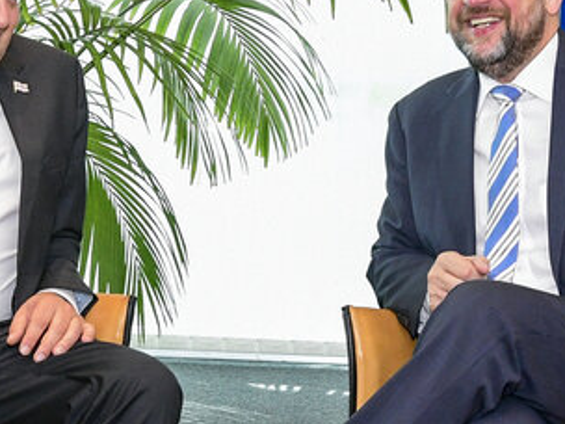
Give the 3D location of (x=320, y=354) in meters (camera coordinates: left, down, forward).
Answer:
(-0.15, 0.55, 5.38)

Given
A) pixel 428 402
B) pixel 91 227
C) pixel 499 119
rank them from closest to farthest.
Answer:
pixel 428 402, pixel 499 119, pixel 91 227

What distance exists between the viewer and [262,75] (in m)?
3.36

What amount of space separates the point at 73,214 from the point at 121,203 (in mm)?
664

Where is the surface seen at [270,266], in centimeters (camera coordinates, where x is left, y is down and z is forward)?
(5, 21, 527)

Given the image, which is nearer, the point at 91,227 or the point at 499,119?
the point at 499,119

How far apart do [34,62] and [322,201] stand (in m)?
2.84

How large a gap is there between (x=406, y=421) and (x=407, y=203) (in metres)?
0.58

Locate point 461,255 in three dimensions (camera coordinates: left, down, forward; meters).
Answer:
(-0.29, 0.07, 2.25)

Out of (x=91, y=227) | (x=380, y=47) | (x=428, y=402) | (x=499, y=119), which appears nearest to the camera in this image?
(x=428, y=402)

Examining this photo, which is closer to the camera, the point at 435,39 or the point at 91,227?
the point at 91,227

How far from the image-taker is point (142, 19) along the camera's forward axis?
3037mm

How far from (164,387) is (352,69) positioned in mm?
3164

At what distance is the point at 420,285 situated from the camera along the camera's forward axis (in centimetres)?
227

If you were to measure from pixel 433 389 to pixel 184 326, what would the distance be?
346 cm

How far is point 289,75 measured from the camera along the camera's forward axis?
3.45 m

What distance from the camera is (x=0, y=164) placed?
2.33 m

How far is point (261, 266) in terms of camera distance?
5278 millimetres

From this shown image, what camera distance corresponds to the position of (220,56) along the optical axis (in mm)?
3349

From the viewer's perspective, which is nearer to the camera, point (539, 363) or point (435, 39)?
point (539, 363)

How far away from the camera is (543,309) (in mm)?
2080

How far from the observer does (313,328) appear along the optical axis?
5.34m

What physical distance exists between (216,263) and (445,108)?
9.65 ft
